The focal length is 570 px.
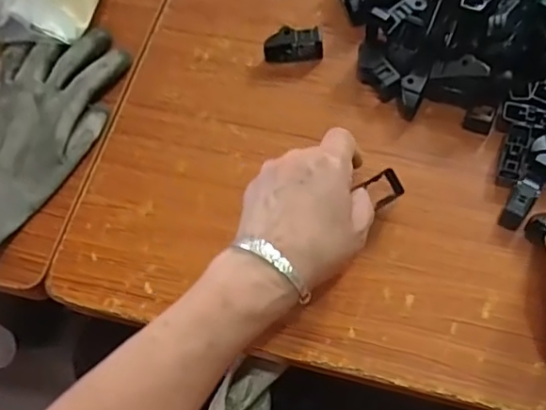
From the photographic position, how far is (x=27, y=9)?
526 mm

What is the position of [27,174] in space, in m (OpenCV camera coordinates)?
(-0.196, -0.021, 0.494)

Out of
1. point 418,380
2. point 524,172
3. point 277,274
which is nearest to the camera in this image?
point 277,274

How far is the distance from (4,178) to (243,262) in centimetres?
23.4

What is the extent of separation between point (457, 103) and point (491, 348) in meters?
0.210

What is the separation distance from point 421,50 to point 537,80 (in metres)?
0.098

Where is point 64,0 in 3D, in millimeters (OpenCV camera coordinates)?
(-174, -170, 538)

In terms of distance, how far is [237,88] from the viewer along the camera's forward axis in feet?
1.701

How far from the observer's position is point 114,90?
52.8 cm

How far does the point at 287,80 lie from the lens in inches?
20.34

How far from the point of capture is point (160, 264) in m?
0.455

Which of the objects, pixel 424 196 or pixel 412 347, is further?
pixel 424 196

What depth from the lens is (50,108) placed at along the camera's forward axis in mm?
512

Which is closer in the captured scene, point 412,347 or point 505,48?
point 412,347

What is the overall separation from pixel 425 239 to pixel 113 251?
0.810 ft

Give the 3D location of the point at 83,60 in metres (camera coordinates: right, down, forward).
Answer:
(-0.159, -0.119, 0.529)

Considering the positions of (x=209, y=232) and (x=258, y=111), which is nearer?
(x=209, y=232)

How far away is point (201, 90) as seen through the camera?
1.707 ft

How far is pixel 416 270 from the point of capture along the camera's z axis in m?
0.422

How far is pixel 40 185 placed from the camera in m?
0.495

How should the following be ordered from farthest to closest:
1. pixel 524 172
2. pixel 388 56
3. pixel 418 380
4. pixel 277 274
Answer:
1. pixel 388 56
2. pixel 524 172
3. pixel 418 380
4. pixel 277 274

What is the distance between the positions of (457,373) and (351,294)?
9.6cm

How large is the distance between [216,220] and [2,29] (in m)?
0.254
